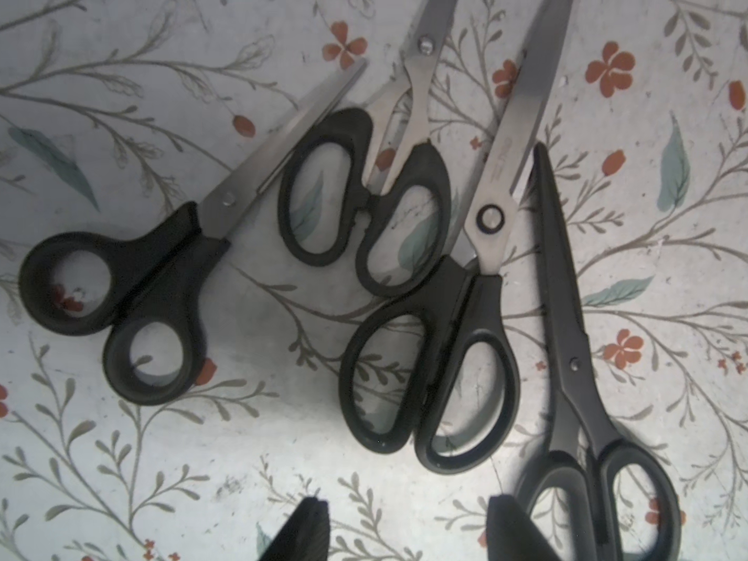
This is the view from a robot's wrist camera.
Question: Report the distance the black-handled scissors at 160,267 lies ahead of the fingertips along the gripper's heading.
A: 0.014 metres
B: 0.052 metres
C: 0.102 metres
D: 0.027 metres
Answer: B: 0.052 metres

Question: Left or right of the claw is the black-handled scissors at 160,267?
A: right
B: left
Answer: B: left

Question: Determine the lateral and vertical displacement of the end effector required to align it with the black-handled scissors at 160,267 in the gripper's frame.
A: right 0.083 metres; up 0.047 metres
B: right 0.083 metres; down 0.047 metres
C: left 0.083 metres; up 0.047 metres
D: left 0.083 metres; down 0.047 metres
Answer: C: left 0.083 metres; up 0.047 metres

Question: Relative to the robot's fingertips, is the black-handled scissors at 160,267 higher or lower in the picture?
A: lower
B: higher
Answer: B: higher

